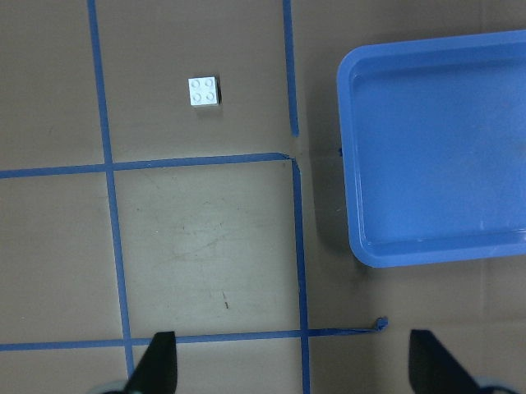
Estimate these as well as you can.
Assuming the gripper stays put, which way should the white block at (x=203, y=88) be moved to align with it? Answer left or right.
right
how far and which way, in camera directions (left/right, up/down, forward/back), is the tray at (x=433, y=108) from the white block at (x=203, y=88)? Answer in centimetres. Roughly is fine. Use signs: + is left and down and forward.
[-29, 2, 1]
